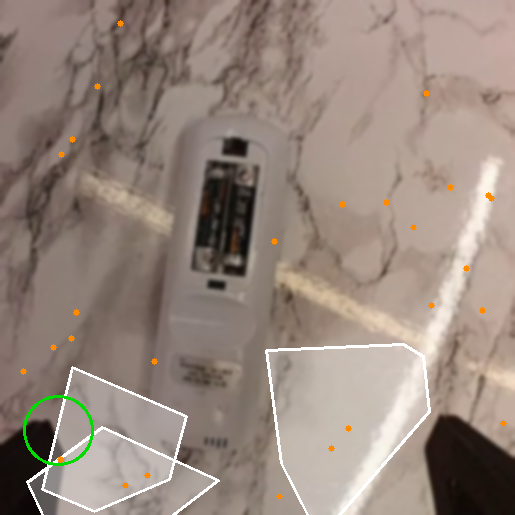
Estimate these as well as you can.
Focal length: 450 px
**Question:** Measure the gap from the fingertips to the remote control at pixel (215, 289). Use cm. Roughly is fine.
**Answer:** Approx. 9 cm

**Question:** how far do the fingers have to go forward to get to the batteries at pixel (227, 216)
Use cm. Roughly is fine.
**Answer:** Approx. 10 cm

